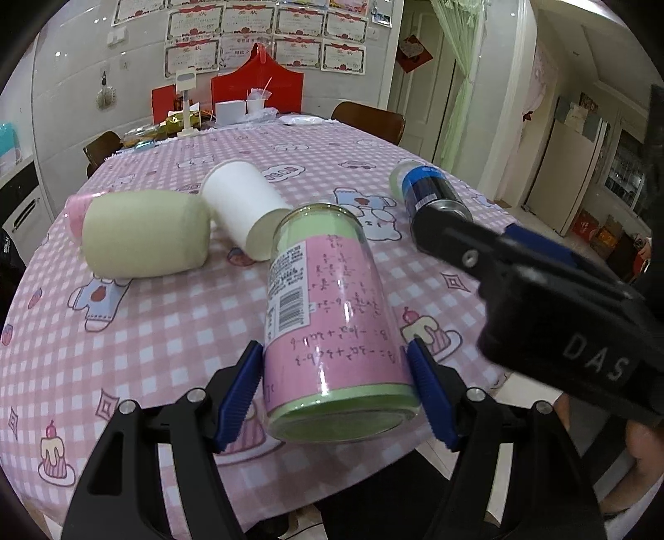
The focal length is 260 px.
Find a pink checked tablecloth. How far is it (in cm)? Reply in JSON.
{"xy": [165, 332], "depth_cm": 15.4}
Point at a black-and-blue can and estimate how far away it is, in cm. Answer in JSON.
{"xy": [431, 199], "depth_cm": 22.3}
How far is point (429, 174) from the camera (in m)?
0.268
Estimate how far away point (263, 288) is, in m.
0.198
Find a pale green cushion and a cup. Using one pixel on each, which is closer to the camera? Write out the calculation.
Pale green cushion: at (145, 236), depth ≈ 15.0 cm
Cup: at (332, 315), depth ≈ 10.0 cm
Depths: 10.0 < 15.0
Closer to the camera: cup
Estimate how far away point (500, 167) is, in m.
1.759
